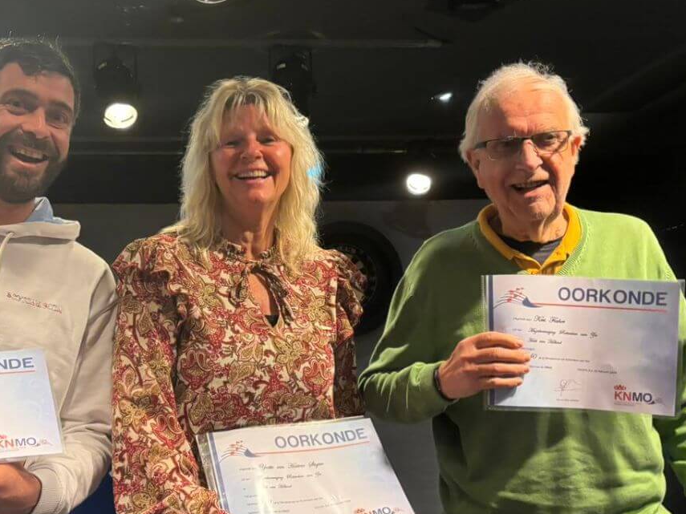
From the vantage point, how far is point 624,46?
3914 mm

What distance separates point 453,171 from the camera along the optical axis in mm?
5294

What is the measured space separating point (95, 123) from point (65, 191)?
2.35ft

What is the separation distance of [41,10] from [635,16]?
2.51m

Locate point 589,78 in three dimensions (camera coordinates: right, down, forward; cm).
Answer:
(126, -92, 431)

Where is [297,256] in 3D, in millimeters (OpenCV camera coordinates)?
(-86, -1, 1457)

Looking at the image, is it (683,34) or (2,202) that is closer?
(2,202)

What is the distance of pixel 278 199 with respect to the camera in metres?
1.48

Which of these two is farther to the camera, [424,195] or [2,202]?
[424,195]

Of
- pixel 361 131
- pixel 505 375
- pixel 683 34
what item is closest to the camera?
pixel 505 375

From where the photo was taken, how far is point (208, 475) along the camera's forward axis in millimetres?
1259

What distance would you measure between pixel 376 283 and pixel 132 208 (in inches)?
70.9

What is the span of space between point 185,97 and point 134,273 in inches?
123

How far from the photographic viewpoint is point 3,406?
1.11 meters

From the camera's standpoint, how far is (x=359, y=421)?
54.5 inches

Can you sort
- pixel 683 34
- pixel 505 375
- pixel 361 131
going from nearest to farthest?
pixel 505 375
pixel 683 34
pixel 361 131

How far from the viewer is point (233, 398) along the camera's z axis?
51.0 inches

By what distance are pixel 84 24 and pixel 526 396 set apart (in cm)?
274

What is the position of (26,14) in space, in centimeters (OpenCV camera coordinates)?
(-131, -101, 315)

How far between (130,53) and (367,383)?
2633 mm

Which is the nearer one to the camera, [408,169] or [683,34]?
[683,34]

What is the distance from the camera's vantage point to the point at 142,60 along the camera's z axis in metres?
3.74

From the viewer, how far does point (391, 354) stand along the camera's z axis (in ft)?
4.79
